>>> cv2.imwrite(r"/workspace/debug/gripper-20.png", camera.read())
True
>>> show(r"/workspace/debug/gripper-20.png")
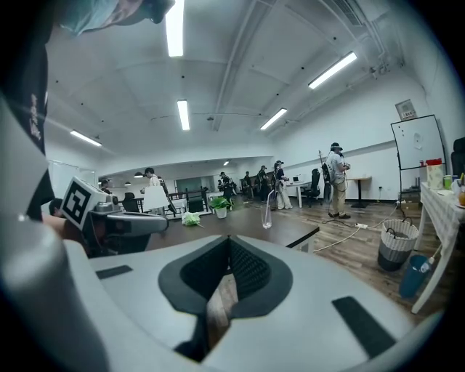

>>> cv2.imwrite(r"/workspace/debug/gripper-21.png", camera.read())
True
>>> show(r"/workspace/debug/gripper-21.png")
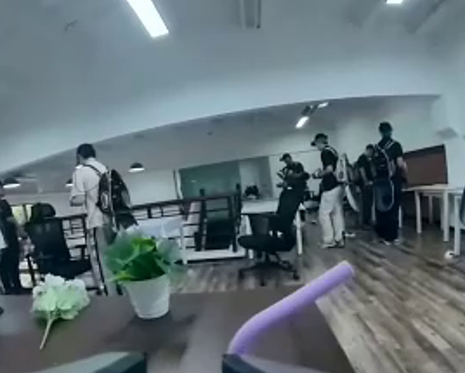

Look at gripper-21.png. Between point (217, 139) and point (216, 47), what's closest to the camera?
point (216, 47)
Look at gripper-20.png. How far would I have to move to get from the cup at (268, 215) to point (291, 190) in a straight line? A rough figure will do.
4.5 m
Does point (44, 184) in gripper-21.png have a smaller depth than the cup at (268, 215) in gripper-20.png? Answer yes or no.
no
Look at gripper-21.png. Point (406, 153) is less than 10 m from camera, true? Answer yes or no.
yes
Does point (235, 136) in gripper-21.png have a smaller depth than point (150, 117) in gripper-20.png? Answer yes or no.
no
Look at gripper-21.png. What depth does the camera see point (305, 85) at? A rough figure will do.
3.8 m
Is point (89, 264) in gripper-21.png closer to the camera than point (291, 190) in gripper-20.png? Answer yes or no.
yes
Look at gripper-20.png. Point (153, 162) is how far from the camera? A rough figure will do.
3.6 m
